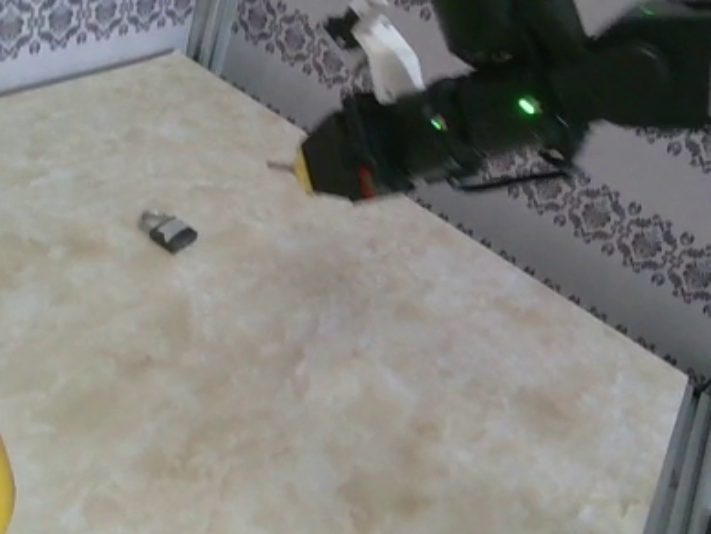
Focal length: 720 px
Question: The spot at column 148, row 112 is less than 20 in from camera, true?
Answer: no

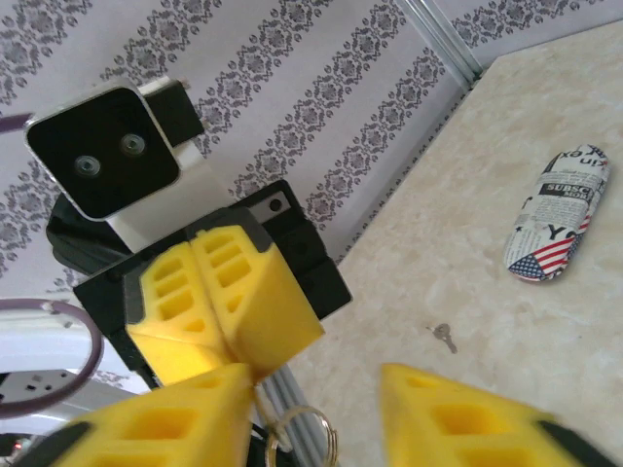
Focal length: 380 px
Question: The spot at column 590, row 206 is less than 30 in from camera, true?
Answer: yes

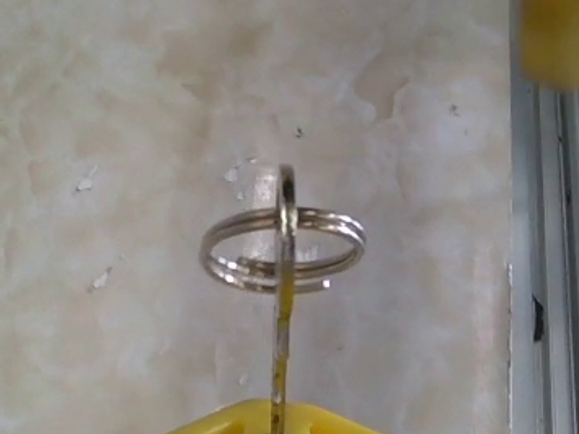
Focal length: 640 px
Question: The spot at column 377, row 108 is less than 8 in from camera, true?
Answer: no

